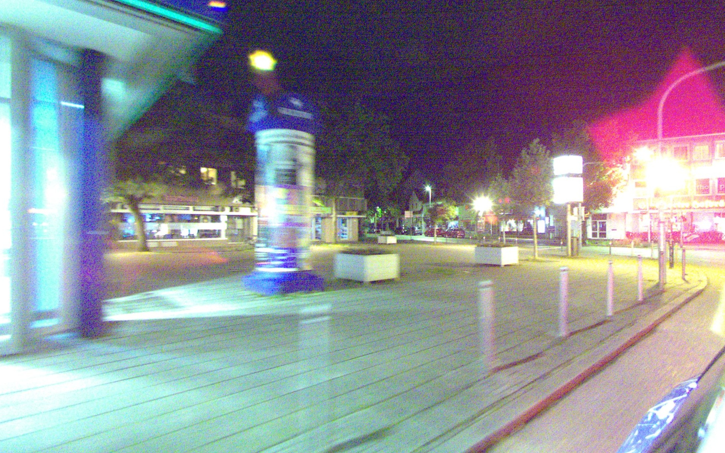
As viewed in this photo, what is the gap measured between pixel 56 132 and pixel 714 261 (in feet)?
82.3

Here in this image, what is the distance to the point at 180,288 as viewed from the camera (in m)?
8.60

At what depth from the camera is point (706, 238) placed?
3642 centimetres

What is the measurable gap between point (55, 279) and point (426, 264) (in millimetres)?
11779

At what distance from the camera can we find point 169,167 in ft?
60.9

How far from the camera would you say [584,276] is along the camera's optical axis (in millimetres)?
11356

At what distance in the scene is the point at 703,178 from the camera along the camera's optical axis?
40.6 meters

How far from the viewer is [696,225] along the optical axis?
37015mm

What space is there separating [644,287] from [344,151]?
2266 centimetres

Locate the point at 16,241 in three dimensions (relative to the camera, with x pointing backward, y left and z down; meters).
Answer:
(-4.22, 3.90, 0.17)

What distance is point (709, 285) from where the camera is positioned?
10.0m

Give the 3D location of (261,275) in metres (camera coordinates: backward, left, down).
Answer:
(-8.02, 2.15, 1.00)

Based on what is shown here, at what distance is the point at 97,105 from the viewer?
183 inches

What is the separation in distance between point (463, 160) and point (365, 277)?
159 ft

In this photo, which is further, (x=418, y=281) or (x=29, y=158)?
(x=418, y=281)

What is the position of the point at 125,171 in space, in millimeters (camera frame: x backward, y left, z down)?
(-19272, 12209, -2723)

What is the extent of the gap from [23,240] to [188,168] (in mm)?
20158

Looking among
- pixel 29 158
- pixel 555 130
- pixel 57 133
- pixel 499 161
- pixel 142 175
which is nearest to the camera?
pixel 29 158

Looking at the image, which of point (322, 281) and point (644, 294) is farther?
point (322, 281)

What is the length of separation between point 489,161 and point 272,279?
47.3 metres

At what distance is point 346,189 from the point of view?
3482 cm

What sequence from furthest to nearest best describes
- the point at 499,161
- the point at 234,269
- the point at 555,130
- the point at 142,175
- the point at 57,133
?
1. the point at 499,161
2. the point at 555,130
3. the point at 142,175
4. the point at 234,269
5. the point at 57,133

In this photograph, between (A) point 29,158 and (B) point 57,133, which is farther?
(B) point 57,133
